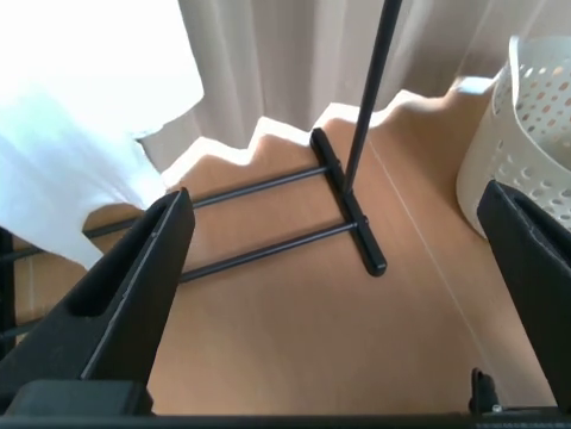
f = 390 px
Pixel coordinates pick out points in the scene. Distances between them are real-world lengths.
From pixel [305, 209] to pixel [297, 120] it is 22.8 centimeters.
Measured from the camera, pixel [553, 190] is 61.7 centimeters away.
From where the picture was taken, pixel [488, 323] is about 78.3 centimeters away.
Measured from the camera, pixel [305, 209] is 91.5 centimeters away.
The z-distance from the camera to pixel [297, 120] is 97.4 centimeters.
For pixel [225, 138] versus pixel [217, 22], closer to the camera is pixel [217, 22].
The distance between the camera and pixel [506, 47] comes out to 100.1 centimeters.
